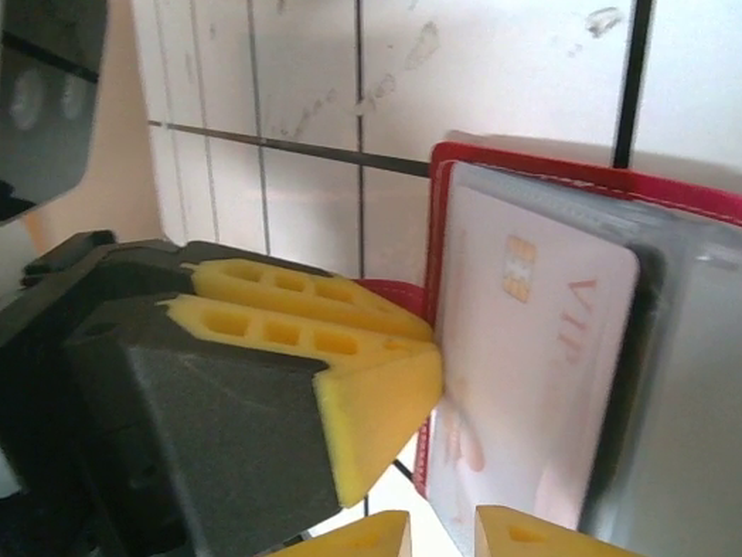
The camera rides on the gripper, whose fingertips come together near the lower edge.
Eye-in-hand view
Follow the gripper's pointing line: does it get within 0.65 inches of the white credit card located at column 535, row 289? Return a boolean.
False
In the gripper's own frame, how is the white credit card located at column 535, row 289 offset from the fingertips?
Right: 0.7 inches, up: 1.2 inches, forward: 1.2 inches
